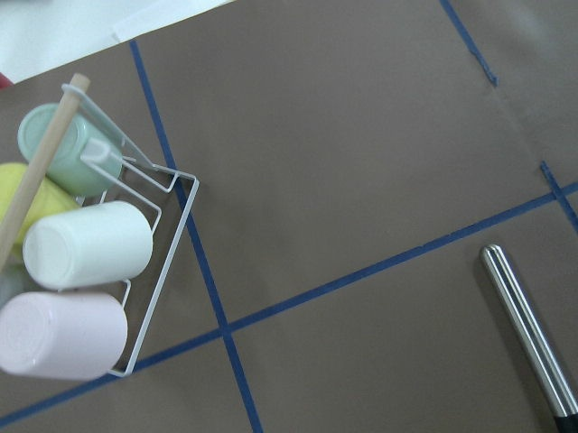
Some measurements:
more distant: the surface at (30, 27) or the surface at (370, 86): The surface at (30, 27).
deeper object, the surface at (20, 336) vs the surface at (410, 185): The surface at (410, 185).
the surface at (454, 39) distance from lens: 0.53 meters.
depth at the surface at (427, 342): 0.44 meters.
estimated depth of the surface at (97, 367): 0.35 meters.
